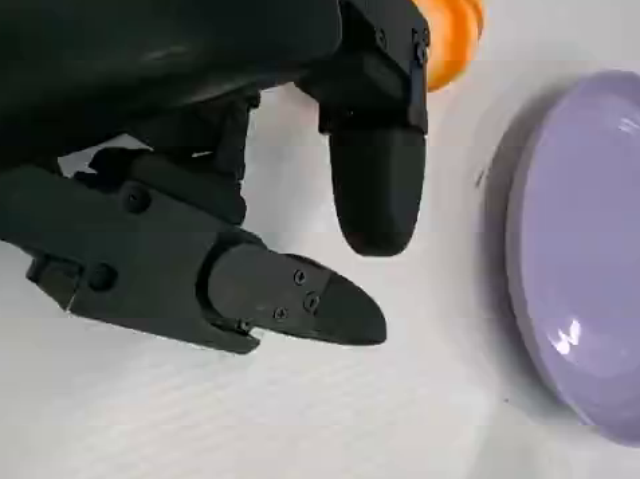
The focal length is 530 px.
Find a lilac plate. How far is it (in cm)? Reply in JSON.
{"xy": [624, 252], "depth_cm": 30.6}
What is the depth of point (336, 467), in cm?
20.9
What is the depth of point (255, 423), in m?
0.195
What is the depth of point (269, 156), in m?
0.205
